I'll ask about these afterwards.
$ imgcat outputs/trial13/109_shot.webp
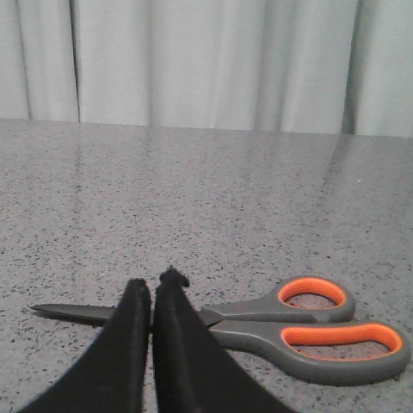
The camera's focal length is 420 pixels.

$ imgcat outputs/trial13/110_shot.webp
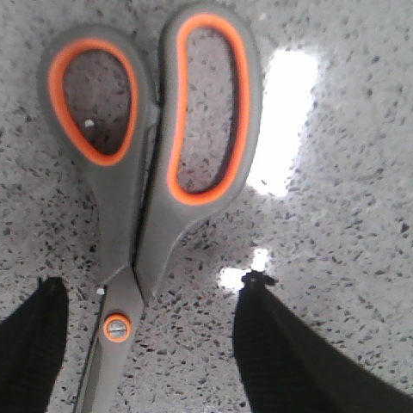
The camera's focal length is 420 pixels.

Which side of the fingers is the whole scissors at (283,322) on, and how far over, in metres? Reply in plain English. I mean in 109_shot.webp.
The arm's lateral step to align the jaws with the whole scissors at (283,322) is 0.072 meters right.

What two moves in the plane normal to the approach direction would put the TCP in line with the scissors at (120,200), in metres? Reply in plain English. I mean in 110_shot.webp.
Lining up the fingers on the scissors at (120,200) means moving them 0.011 meters left and 0.015 meters up.

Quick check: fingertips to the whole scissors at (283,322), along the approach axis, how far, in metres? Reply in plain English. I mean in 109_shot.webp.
The fingertips would draw level with the whole scissors at (283,322) after a forward move of 0.094 meters.

